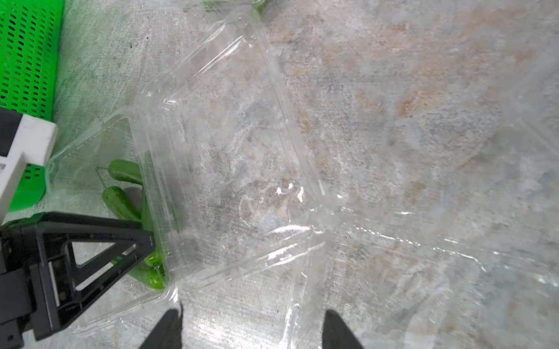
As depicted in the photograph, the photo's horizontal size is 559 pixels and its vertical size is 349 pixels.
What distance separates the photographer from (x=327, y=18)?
0.842 ft

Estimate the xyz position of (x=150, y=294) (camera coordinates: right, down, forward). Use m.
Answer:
(-0.137, 0.118, 0.286)

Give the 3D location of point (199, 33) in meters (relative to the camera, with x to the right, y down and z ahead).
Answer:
(-0.091, -0.147, 0.299)

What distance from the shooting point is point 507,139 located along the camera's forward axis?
0.208 meters

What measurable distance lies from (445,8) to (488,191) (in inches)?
5.36

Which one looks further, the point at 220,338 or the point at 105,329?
the point at 105,329

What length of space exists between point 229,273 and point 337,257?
101mm

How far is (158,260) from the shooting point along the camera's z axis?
0.800ft

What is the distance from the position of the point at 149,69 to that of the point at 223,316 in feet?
0.878

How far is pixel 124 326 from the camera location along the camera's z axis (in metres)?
0.292

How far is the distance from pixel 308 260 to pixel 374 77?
0.506ft

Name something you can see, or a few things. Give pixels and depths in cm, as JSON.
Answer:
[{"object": "box", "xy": [91, 150], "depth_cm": 33.3}, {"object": "basket", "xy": [18, 46], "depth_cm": 30.9}]

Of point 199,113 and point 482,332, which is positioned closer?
point 482,332

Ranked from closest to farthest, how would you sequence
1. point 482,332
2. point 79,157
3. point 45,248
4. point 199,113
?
1. point 45,248
2. point 482,332
3. point 199,113
4. point 79,157

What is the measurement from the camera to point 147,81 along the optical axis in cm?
31.6

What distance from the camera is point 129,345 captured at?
0.288 metres

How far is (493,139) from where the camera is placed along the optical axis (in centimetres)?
21.1

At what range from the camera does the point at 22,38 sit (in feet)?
1.035
